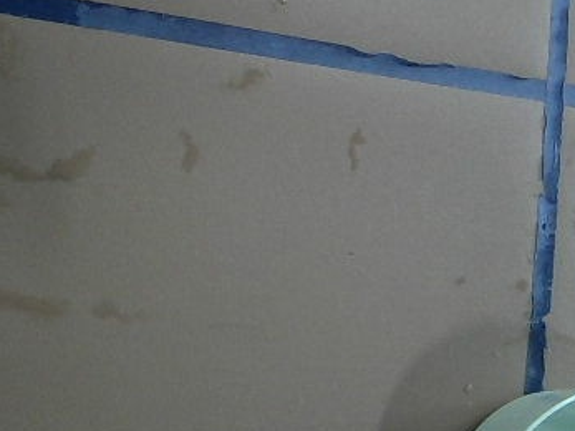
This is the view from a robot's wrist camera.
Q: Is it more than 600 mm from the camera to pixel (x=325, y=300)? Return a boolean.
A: false
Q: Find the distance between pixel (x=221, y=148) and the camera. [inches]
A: about 11.9 in
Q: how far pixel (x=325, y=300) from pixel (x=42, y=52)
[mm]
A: about 146 mm
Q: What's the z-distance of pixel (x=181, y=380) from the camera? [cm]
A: about 29.5 cm
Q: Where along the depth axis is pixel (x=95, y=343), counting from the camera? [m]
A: about 0.285 m
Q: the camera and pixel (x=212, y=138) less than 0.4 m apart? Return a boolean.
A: true
